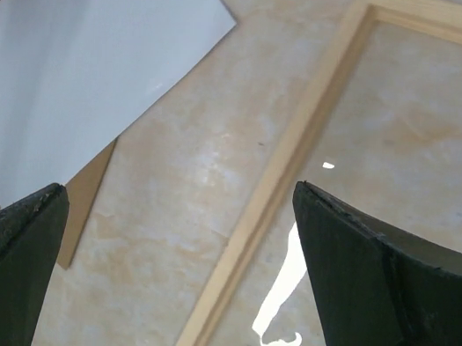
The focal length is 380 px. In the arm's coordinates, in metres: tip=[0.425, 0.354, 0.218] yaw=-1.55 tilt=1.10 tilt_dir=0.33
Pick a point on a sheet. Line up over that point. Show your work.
Sheet: pixel (111, 18)
Where the gripper would land: (304, 191)
Offset right in the picture ≈ -0.205 m
Offset up in the picture ≈ 0.195 m
Picture right, in the arm's axes = (cos(yaw), sin(yaw)) = (cos(-1.55), sin(-1.55)) = (0.021, -1.000)
Picture up, in the arm's axes = (-sin(yaw), cos(yaw)) = (1.000, 0.021)
Move = offset right · picture right + offset up · picture up = -0.205 · (0.021, -1.000) + 0.195 · (1.000, 0.021) = (0.191, 0.209) m
New position = tip + move = (0.425, 0.354) + (0.191, 0.209) = (0.616, 0.563) m
Distance to move = √(0.191² + 0.209²) = 0.283 m
Lined up to begin with (within 0.02 m)? 0.283 ≥ 0.02, so no
